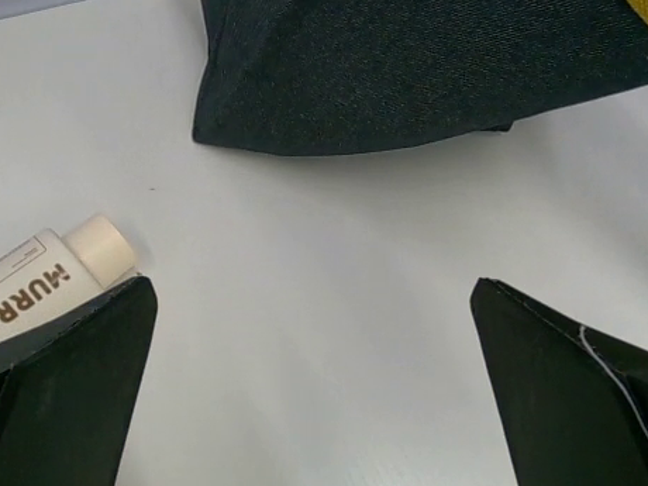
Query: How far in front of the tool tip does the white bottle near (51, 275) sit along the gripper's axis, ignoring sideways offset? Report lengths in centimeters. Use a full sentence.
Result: To be level with the white bottle near (51, 275), the gripper must still advance 12.1 centimeters.
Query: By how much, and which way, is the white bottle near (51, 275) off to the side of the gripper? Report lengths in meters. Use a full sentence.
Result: In the left-right direction, the white bottle near (51, 275) is displaced from the claw by 0.176 meters to the left.
